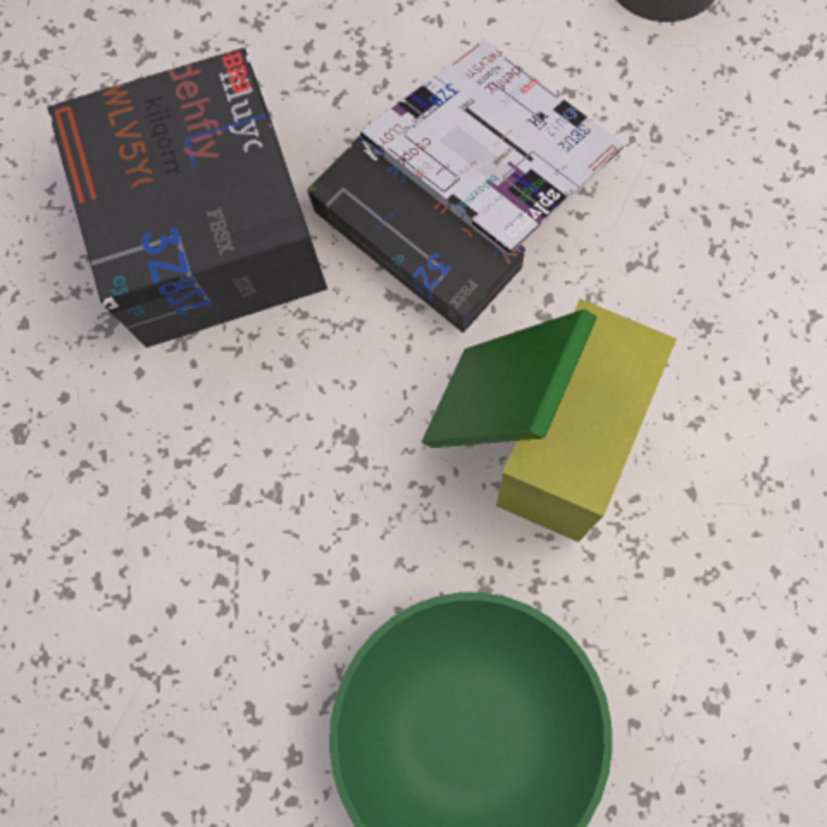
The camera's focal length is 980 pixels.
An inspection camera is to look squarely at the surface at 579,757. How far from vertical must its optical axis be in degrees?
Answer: 53 deg
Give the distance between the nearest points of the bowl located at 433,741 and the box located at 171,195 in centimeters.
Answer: 14.0 cm
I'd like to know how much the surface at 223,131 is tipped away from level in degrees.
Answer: 0 deg
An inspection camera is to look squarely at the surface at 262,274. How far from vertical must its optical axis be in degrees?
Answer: 90 deg
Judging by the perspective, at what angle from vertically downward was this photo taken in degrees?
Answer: 14 deg
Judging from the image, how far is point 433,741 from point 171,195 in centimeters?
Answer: 23.0 cm
